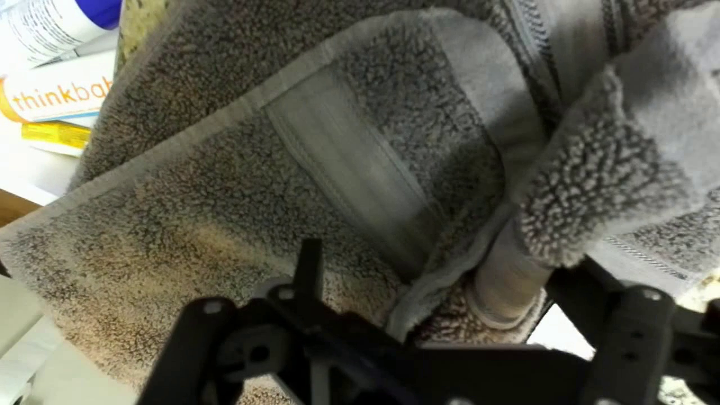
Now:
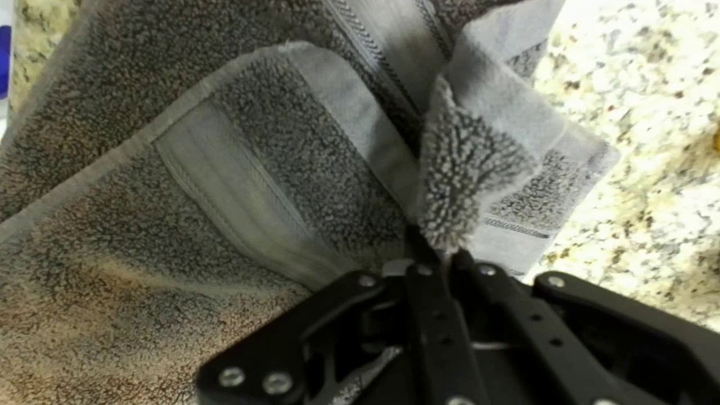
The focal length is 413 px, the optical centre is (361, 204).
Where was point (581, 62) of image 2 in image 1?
out of view
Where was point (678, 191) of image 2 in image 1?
out of view
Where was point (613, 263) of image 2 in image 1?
out of view
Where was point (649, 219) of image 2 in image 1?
out of view
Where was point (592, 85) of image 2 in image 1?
out of view
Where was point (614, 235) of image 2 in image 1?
out of view
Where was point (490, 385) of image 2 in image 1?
on the gripper
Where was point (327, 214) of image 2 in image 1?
[447, 188]
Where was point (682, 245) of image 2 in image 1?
out of view
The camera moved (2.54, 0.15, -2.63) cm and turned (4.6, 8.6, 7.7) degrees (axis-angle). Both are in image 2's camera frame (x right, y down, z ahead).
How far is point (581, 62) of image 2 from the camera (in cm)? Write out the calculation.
Match in image 1: out of view, so can't triangulate
Estimated depth ≈ 20.0 cm
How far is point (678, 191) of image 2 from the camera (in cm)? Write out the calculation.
Match in image 1: out of view, so can't triangulate
Estimated depth ≈ 24.4 cm
